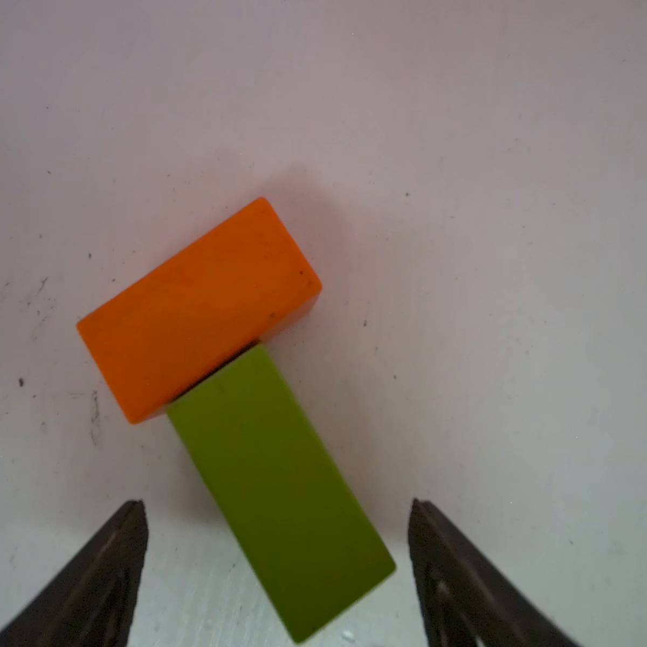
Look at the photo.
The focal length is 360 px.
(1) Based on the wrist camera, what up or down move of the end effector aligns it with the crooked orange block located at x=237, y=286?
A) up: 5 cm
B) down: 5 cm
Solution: A) up: 5 cm
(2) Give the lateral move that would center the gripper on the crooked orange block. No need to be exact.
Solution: left: 1 cm
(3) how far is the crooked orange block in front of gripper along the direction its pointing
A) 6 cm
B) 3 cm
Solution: B) 3 cm
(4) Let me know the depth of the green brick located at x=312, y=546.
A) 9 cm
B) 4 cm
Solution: A) 9 cm
